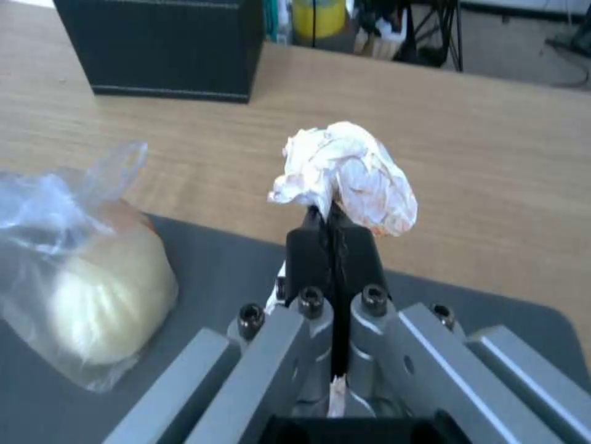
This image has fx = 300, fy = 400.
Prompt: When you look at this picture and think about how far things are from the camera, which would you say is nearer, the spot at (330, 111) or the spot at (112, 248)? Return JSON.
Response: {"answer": "spot at (112, 248)"}

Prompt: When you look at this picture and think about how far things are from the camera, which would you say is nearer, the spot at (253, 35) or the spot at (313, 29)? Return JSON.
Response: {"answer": "spot at (253, 35)"}

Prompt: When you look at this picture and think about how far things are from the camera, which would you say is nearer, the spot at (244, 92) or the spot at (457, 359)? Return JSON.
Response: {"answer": "spot at (457, 359)"}

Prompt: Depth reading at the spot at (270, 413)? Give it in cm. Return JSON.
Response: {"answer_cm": 6.6}

